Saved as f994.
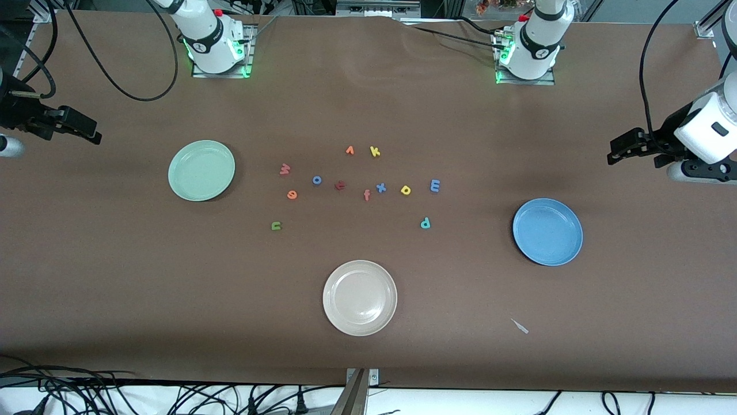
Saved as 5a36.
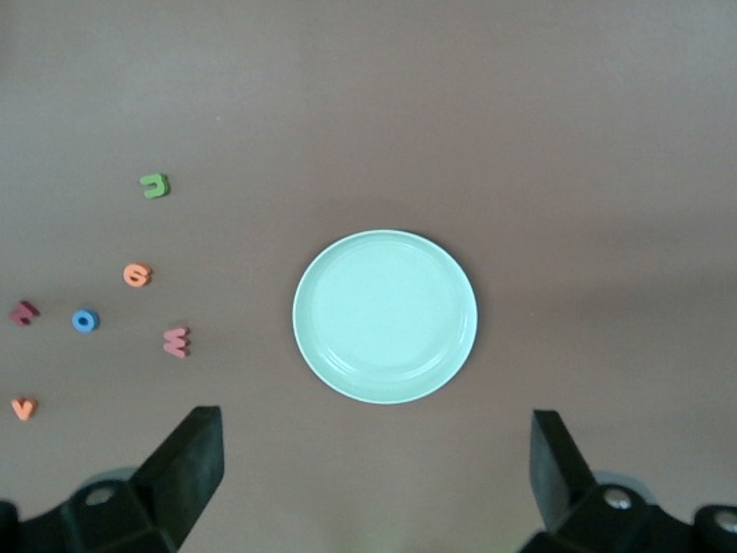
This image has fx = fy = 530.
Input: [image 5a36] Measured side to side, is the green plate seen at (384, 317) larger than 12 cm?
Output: yes
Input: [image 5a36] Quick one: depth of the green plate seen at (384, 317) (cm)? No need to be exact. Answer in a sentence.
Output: It's about 58 cm away.
